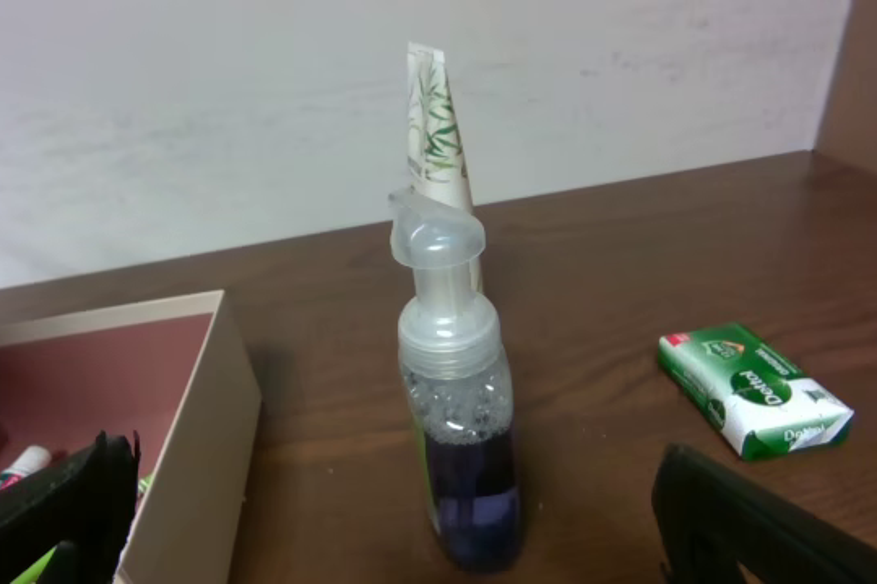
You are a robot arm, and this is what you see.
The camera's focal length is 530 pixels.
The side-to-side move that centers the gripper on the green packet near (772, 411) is 19.7 centimetres right.
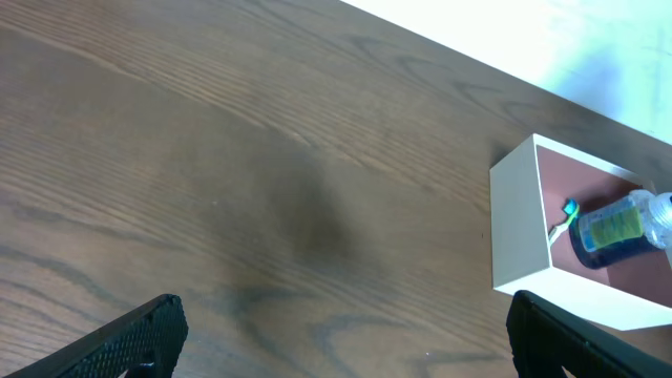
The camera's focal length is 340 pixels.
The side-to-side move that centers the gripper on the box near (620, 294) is 30.2 centimetres right.
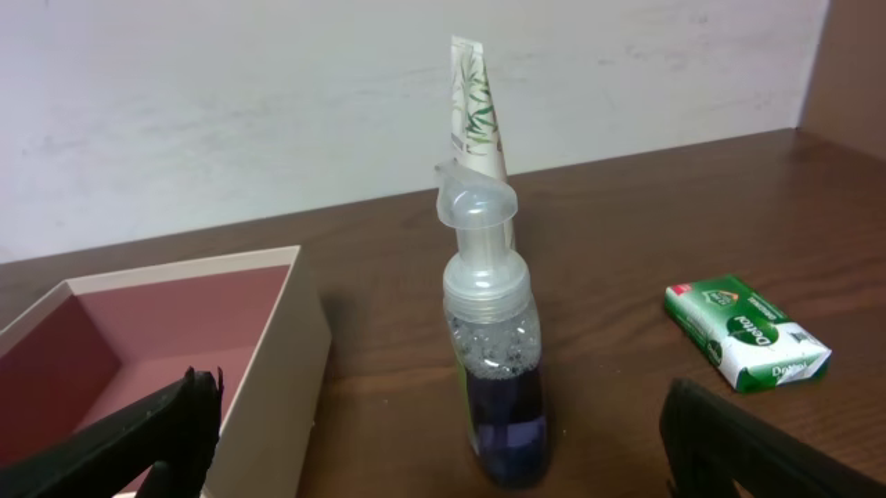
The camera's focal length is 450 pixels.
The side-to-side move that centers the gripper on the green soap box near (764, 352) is 19.8 centimetres right.
